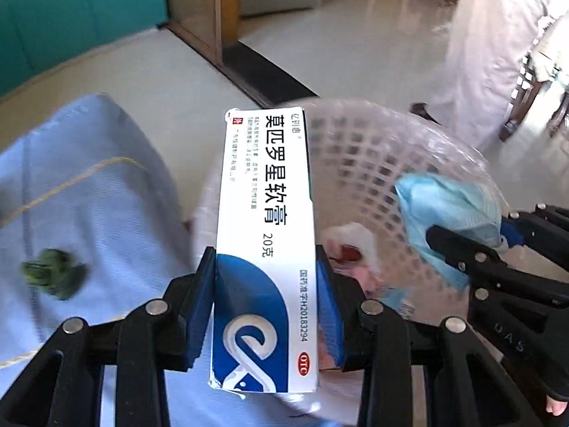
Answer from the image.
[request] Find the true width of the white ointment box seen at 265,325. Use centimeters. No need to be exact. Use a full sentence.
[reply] The span of the white ointment box seen at 265,325 from edge to edge is 4 cm.
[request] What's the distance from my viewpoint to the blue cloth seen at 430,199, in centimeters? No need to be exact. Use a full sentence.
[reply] From the lens, the blue cloth seen at 430,199 is about 16 cm away.
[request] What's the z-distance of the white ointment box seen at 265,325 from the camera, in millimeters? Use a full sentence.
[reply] From the lens, the white ointment box seen at 265,325 is about 97 mm away.
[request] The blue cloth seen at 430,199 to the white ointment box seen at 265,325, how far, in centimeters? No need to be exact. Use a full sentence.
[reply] The estimated distance from the white ointment box seen at 265,325 to the blue cloth seen at 430,199 is 13 cm.
